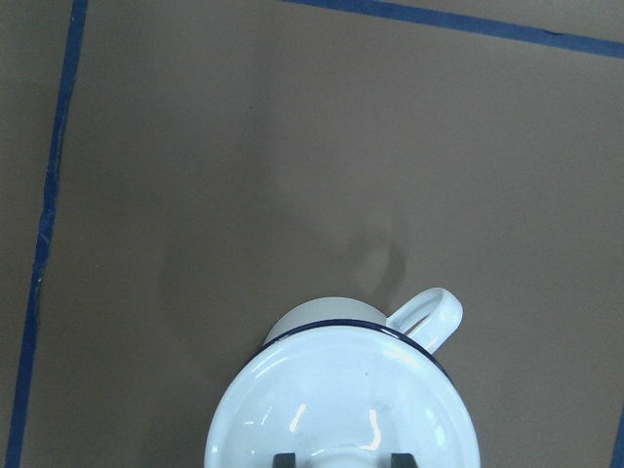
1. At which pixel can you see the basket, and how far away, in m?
Not found.
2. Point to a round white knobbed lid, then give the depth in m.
<340, 401>, 0.174 m
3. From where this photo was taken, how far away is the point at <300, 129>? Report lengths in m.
0.290 m.
